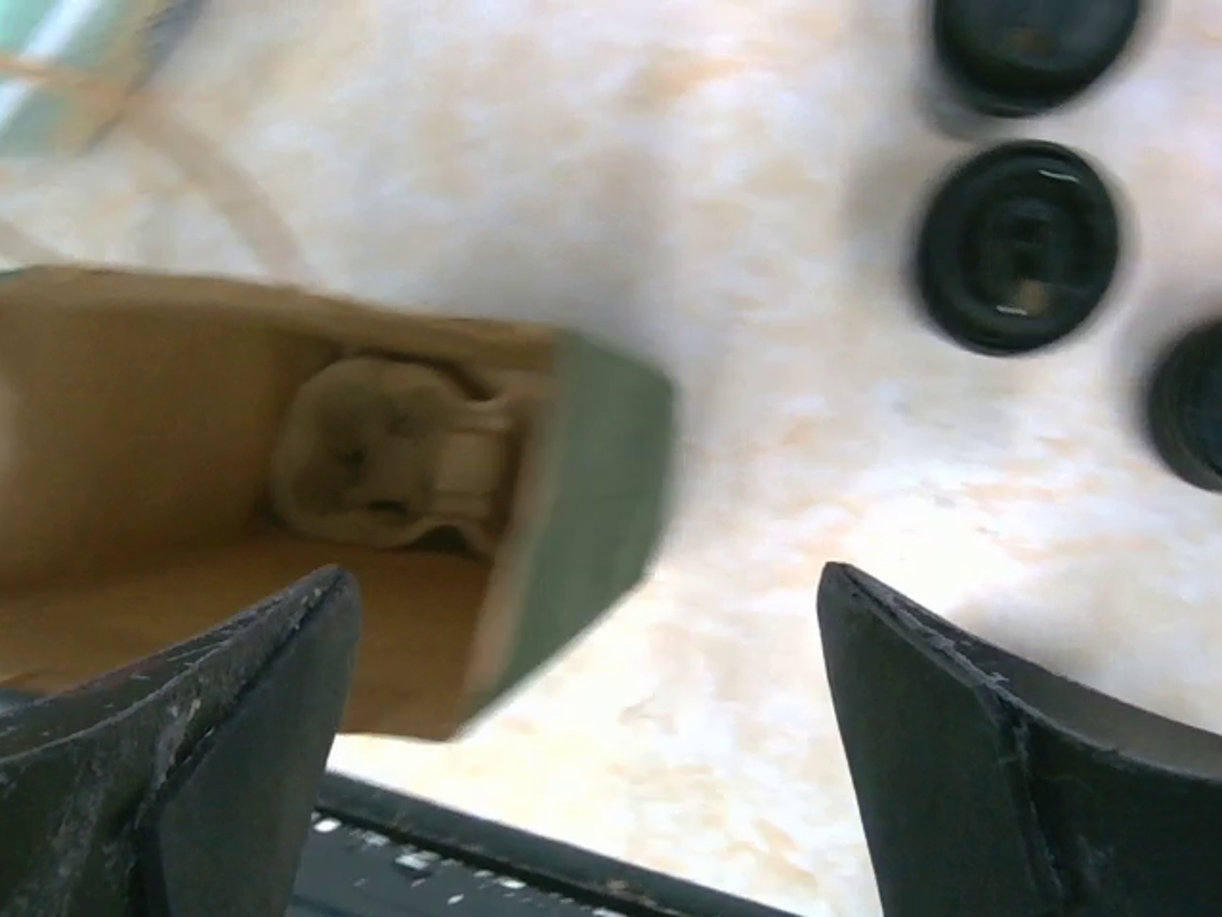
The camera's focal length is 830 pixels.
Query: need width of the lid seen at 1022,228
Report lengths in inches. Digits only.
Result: 3.1
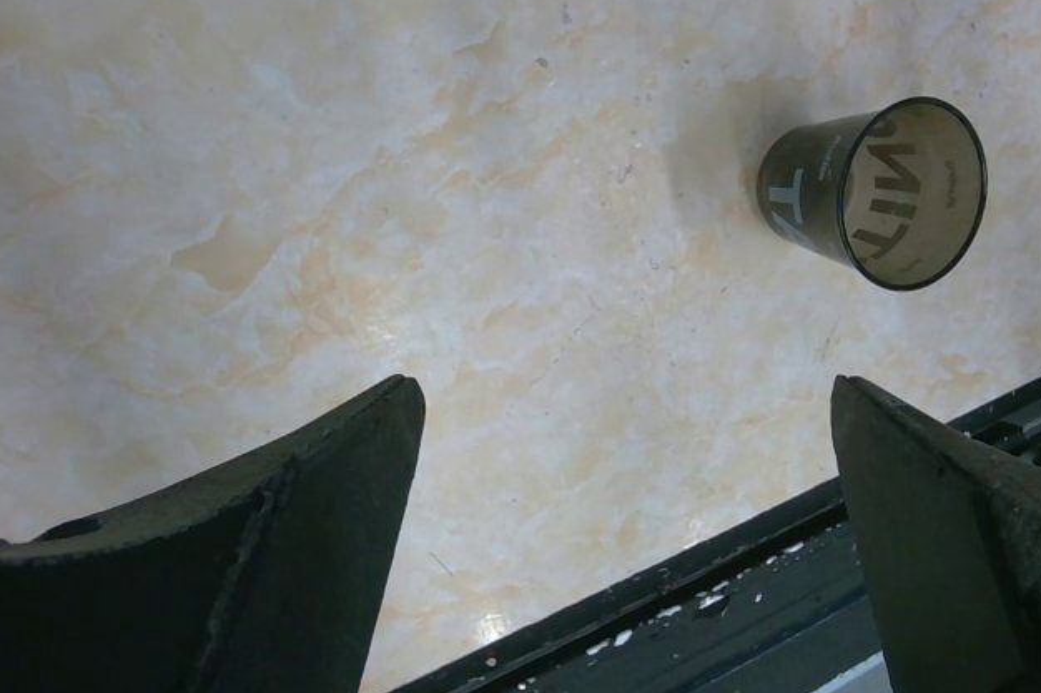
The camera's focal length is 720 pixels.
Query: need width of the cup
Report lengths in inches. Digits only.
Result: 4.1
